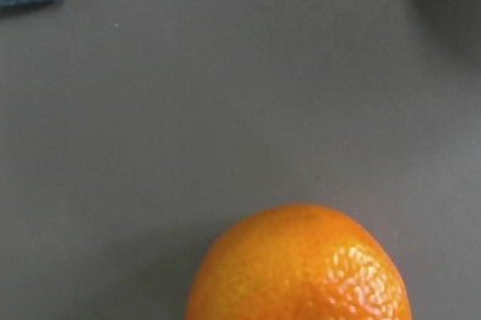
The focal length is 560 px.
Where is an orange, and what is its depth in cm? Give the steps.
Pixel: (299, 298)
Endpoints: (190, 292), (406, 292)
Apparent span = 406 - 190 = 216 px
Actual span ≈ 6.5 cm
Distance = focal length · actual span / apparent span = 560 · 6.5 / 216 = 16.9 cm
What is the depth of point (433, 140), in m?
0.21
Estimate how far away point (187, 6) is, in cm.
21.6
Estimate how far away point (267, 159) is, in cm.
21.2
